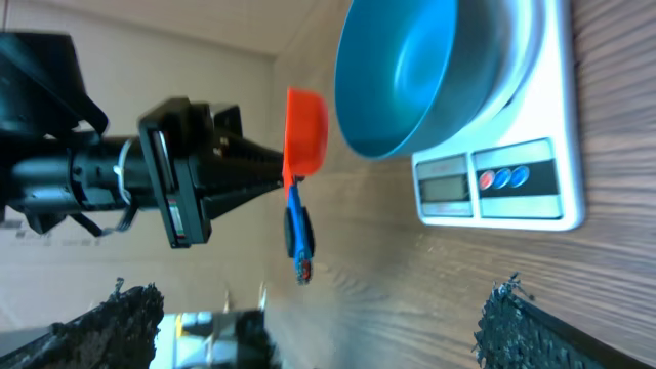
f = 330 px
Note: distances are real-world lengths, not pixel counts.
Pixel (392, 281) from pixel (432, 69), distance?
Around 9.7 in, point to point.
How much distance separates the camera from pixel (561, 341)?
2.6 in from the camera.
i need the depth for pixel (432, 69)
Its depth is about 11.9 in.
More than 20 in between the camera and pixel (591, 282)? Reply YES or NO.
NO.
